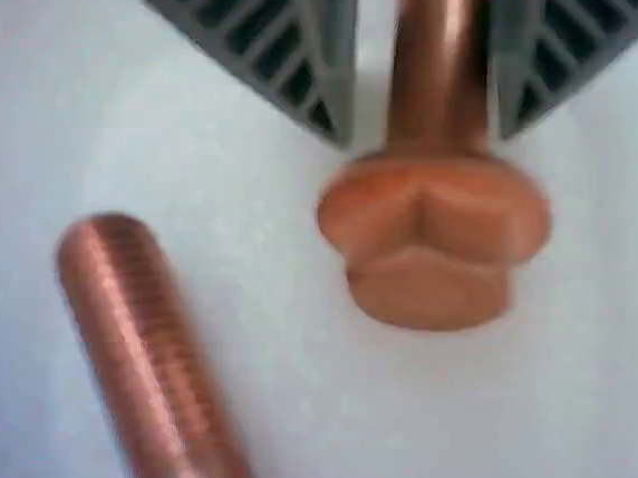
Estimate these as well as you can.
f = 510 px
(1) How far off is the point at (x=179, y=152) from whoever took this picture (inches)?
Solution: 4.6
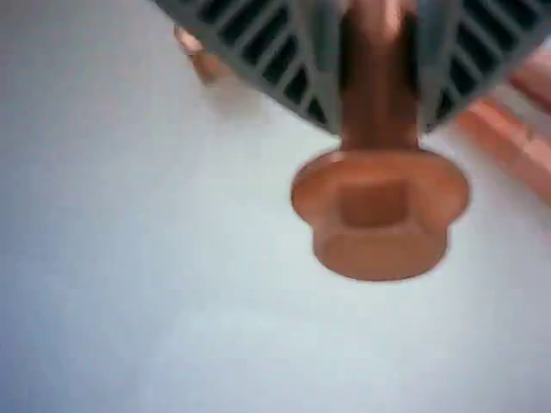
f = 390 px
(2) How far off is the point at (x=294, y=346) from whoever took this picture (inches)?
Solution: 8.4
